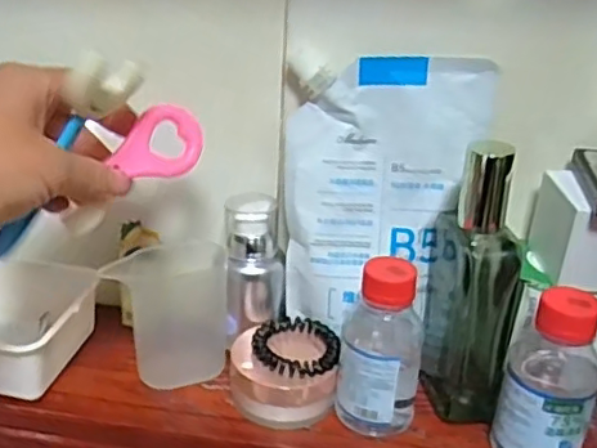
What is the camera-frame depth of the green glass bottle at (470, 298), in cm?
40.9
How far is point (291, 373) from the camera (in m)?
0.420
